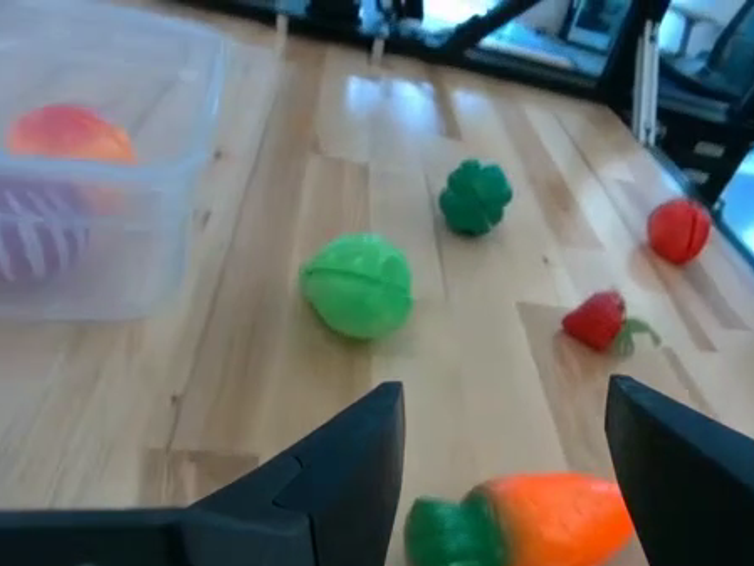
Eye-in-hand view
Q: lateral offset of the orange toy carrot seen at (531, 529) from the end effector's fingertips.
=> 1.6cm right.
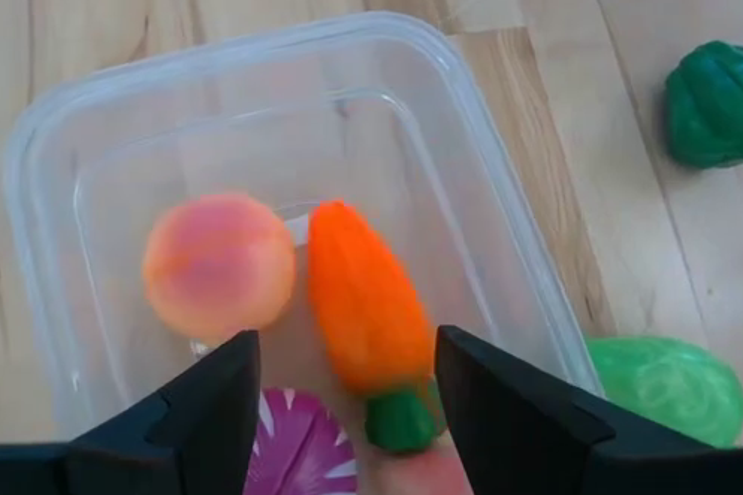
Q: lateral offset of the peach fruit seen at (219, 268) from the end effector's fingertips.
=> 3.6cm left.
